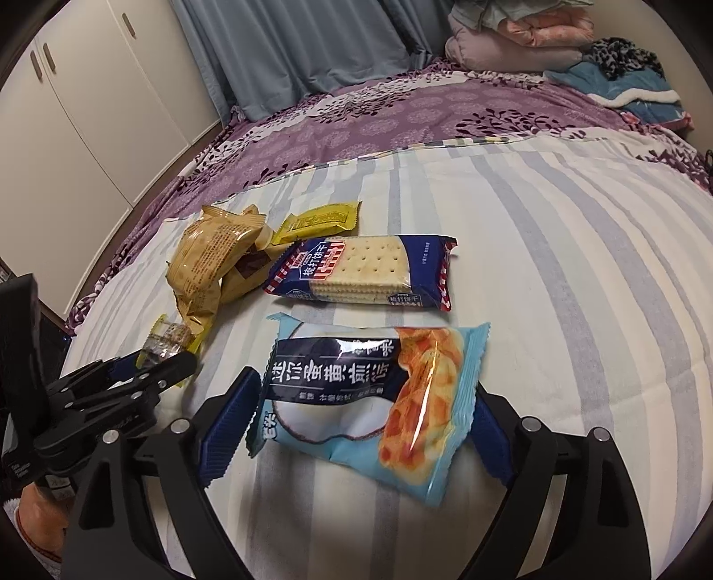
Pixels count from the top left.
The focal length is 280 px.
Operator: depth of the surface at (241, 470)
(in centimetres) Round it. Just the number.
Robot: 12
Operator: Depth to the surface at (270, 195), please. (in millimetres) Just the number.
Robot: 485
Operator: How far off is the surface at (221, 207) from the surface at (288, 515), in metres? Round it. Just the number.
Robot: 0.59
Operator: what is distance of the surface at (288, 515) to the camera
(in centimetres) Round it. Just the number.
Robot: 10
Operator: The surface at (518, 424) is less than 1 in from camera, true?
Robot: No.
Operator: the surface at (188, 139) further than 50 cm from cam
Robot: Yes.
